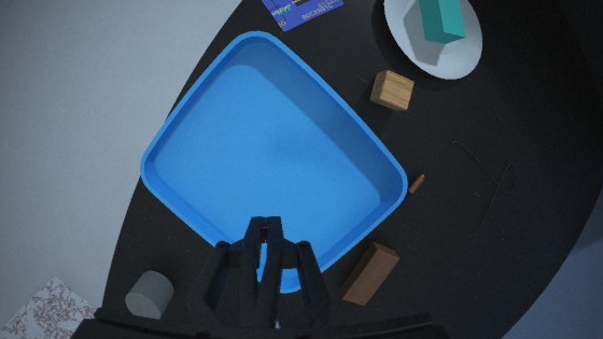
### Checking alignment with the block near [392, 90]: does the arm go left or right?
right

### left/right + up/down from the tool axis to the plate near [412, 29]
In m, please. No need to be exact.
right: 0.18 m, then up: 0.19 m

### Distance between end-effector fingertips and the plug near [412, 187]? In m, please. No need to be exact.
0.23 m

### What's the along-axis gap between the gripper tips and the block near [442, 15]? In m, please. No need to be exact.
0.10 m

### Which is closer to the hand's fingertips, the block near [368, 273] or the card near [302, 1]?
the block

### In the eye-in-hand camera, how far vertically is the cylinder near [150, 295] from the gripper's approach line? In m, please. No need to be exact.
down: 0.17 m

